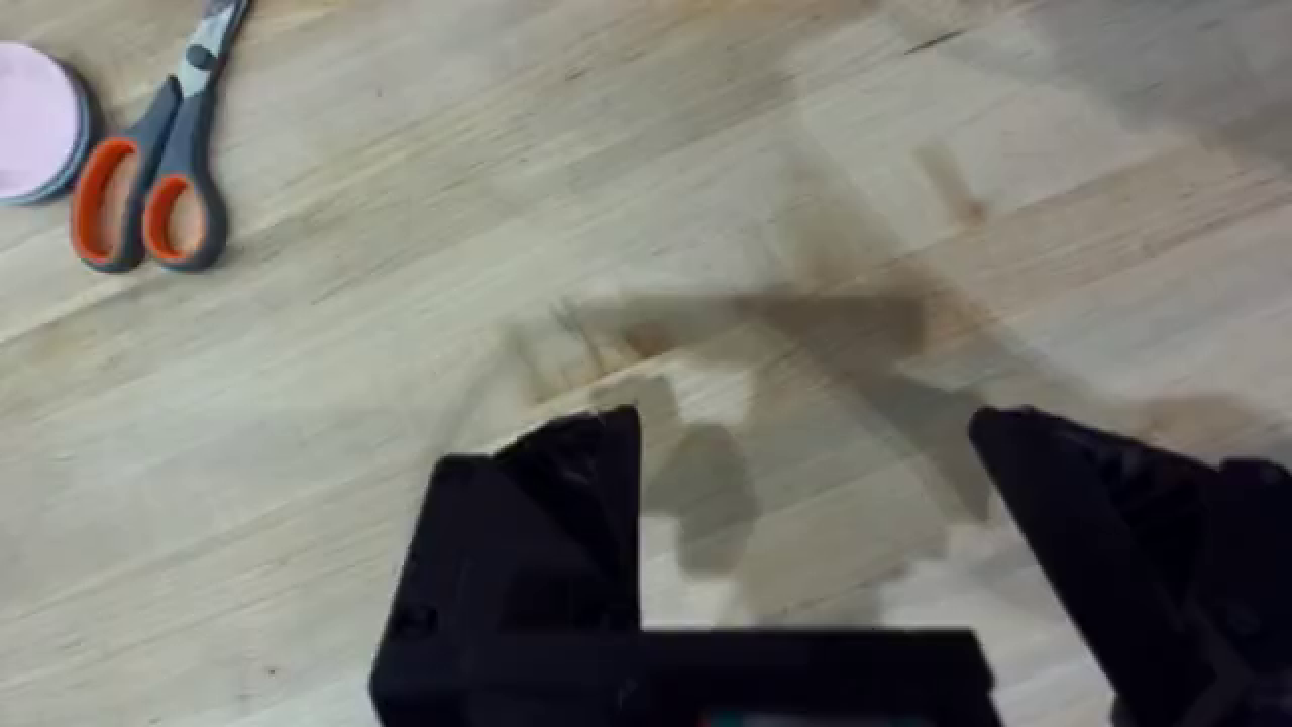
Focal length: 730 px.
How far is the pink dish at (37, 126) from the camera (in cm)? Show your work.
True span ≈ 7.0 cm
Edges: (52, 57), (52, 196)
Span in pixels = 196 - 57 = 139 px
Depth = focal length · true span / span in pixels = 730 · 7.0 / 139 = 36.8 cm
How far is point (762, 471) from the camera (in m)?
0.359
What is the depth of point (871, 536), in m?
0.354
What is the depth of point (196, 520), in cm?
38.0
